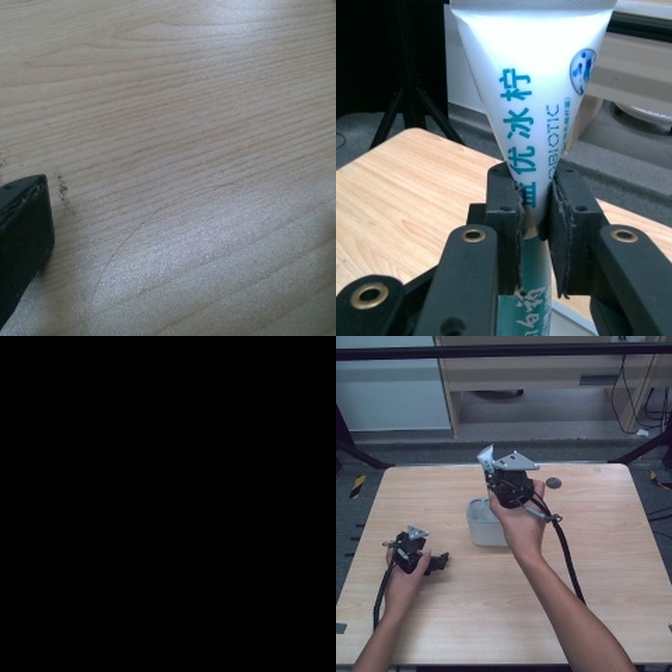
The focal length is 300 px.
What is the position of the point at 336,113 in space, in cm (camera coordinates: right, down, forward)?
(-78.4, -25.3, 141.4)

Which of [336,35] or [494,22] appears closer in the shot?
[494,22]

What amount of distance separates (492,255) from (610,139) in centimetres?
168.0

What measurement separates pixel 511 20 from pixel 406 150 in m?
0.469

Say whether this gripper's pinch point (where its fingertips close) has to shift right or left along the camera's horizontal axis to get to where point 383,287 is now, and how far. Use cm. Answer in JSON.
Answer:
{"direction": "left", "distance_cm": 3.2}

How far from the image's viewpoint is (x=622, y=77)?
1.228 m

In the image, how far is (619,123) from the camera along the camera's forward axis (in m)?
1.766

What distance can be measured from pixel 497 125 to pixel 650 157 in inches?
63.37

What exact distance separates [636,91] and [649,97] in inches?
2.10

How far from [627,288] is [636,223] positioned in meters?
0.381

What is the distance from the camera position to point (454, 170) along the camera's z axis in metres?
0.472

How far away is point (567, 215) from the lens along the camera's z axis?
0.079 meters

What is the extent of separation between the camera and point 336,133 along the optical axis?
155.0cm

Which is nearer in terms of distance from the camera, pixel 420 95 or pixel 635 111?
pixel 420 95

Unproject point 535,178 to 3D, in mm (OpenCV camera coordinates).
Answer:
(9, 3, 88)

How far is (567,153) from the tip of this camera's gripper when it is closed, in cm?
143.6

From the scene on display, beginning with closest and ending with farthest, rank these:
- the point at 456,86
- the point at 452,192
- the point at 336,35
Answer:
the point at 452,192
the point at 336,35
the point at 456,86

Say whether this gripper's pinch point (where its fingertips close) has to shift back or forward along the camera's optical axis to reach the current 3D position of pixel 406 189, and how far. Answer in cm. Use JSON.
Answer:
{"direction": "forward", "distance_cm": 32.2}

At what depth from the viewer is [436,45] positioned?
1.398m

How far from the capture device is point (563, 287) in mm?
82

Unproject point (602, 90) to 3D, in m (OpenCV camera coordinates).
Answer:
(0.422, -0.333, 1.300)

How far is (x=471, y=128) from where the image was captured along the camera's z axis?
1646 mm

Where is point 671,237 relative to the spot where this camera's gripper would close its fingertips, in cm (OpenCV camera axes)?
(20.5, 8.0, 27.4)

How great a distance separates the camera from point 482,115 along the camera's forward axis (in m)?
1.610

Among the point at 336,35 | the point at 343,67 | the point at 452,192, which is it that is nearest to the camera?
the point at 452,192

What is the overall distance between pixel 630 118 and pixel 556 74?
1.918 metres

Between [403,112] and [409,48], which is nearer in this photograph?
[409,48]
